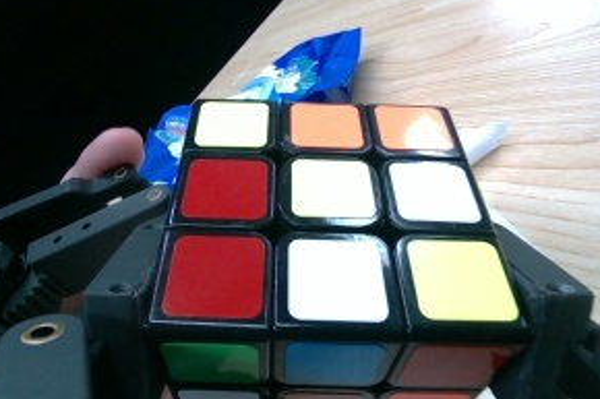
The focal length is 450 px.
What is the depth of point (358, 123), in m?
0.095
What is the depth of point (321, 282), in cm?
7.1
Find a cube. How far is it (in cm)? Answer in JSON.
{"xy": [332, 189], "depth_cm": 8.3}
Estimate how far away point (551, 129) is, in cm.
20.8
